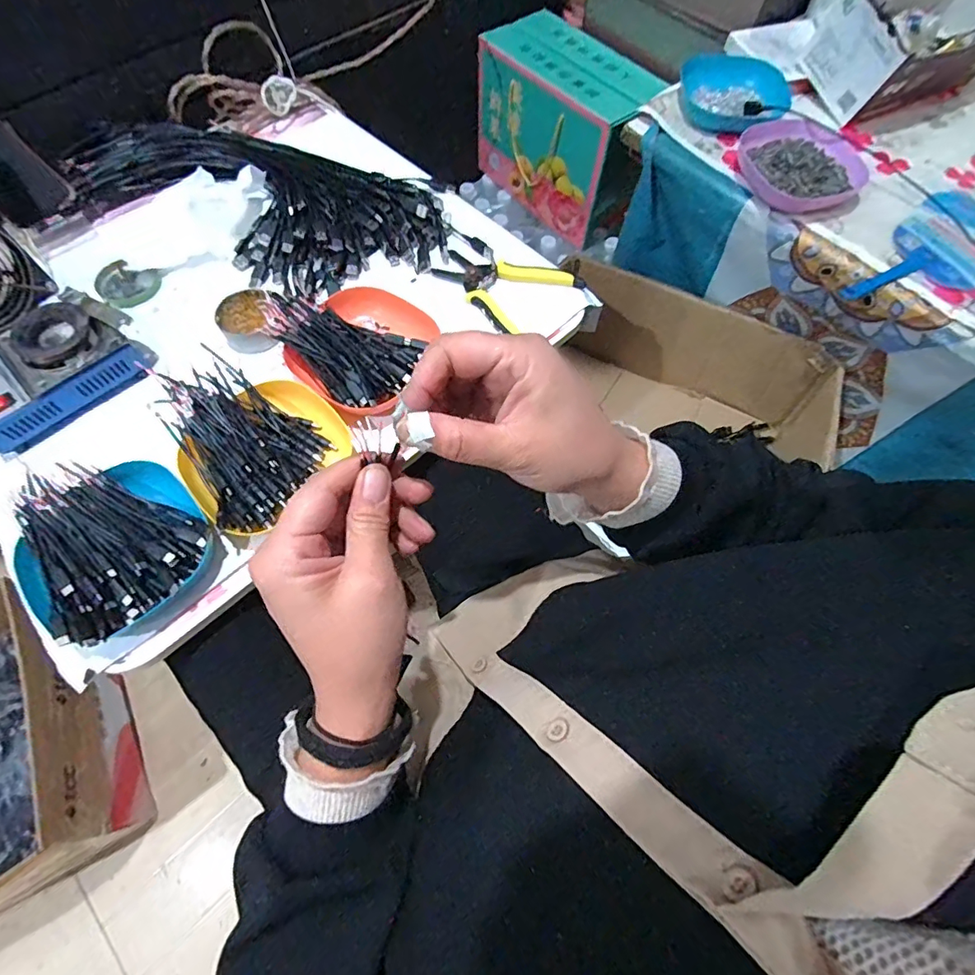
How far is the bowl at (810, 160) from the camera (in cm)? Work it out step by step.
Opposite edges: (739, 168), (867, 168)
Actual size ≈ 15.8 cm
Apparent size = 867 − 739 = 128 px
Focal length ≈ 510 px
Distance from the camera = focal length × actual size / apparent size = 510 × 15.8 / 128 = 63.0 cm
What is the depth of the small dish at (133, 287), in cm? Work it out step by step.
Opposite edges: (94, 284), (161, 284)
Actual size ≈ 7.7 cm
Apparent size = 161 − 94 = 67 px
Distance from the camera = focal length × actual size / apparent size = 510 × 7.7 / 67 = 58.6 cm
